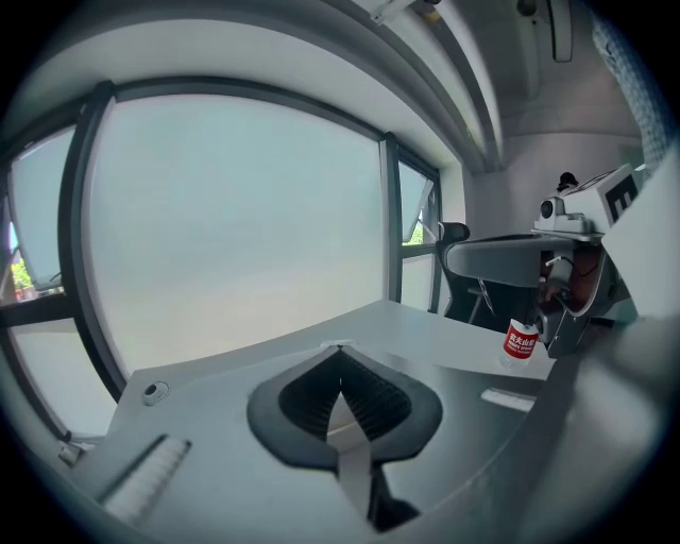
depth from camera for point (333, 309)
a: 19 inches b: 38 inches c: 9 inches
b
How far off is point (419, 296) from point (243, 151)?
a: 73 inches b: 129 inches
a
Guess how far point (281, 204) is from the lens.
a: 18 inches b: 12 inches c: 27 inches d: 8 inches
c
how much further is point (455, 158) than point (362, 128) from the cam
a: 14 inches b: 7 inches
a
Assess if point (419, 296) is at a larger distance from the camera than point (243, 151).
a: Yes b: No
a
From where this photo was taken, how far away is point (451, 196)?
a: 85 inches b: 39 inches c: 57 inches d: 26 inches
c
